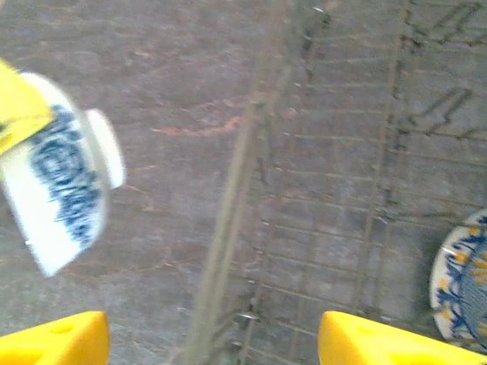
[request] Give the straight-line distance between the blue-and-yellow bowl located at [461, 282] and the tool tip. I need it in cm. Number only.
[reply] 29.8
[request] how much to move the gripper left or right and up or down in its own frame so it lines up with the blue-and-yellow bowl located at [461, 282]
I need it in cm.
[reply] right by 21.7, then down by 12.1
